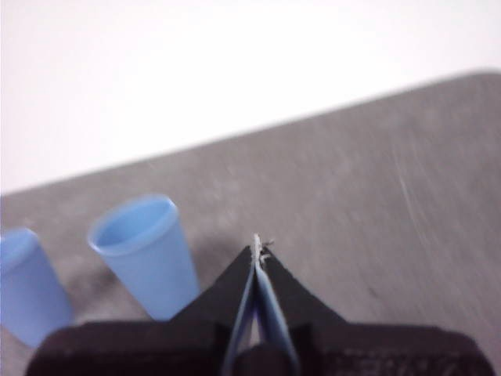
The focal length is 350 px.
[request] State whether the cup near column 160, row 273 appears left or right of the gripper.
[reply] left
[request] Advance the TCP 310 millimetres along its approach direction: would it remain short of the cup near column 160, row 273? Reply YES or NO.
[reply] NO
